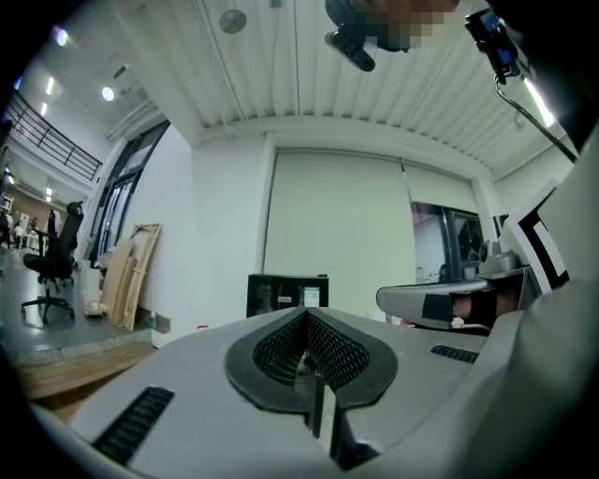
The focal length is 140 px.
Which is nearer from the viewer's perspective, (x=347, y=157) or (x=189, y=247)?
(x=189, y=247)

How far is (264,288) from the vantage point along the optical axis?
628 millimetres

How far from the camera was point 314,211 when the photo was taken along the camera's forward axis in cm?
147.7

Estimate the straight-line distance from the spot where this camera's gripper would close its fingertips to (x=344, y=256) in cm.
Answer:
134.1

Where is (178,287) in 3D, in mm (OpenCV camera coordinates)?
(-1255, 500, 1132)

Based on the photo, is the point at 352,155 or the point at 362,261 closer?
the point at 362,261

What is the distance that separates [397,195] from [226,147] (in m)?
2.263

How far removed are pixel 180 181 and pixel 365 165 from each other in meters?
2.408

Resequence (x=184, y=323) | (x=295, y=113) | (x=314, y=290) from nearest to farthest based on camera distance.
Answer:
(x=314, y=290) < (x=184, y=323) < (x=295, y=113)

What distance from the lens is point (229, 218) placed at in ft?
4.311

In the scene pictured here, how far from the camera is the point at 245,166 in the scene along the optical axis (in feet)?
4.751

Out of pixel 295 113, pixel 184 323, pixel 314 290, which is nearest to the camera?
pixel 314 290

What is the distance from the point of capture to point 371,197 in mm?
1509

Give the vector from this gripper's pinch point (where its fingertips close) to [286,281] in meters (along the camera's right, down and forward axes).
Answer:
(-0.074, 0.142, 0.525)

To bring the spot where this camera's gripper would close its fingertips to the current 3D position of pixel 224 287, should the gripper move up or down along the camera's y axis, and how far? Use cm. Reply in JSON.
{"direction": "down", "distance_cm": 39.7}

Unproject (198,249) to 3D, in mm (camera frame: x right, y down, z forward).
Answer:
(-1026, 105, 1236)

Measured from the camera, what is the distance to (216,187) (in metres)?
1.390

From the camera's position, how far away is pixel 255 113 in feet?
4.626

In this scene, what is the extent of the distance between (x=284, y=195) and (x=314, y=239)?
0.600 metres

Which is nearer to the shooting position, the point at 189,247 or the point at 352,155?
the point at 189,247

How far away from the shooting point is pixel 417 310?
96 millimetres

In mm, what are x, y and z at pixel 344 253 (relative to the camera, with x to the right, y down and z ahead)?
(441, 143, 1381)

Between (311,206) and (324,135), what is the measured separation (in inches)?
36.72

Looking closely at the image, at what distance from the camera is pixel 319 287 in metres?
0.625

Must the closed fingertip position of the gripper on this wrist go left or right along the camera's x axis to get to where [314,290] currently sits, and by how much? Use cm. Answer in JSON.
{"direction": "right", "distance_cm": 5.1}

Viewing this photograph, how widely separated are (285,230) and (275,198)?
39.1 cm

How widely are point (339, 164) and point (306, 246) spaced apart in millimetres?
1120
